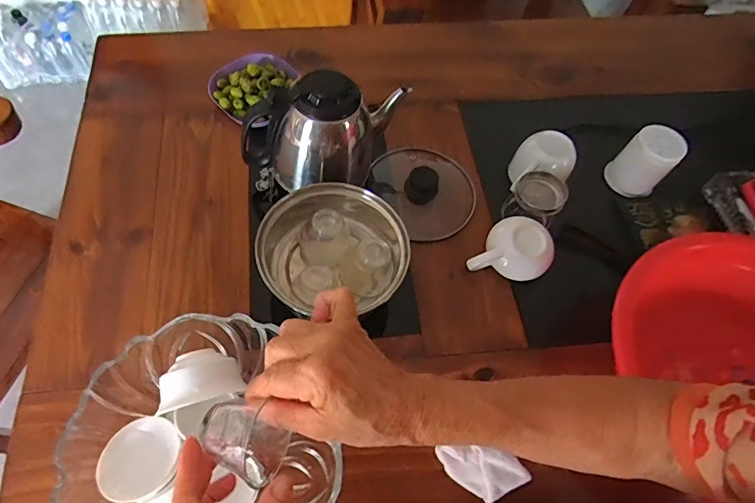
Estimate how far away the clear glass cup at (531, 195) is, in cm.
60.0
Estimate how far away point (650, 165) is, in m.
0.61
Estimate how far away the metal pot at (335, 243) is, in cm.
54.5
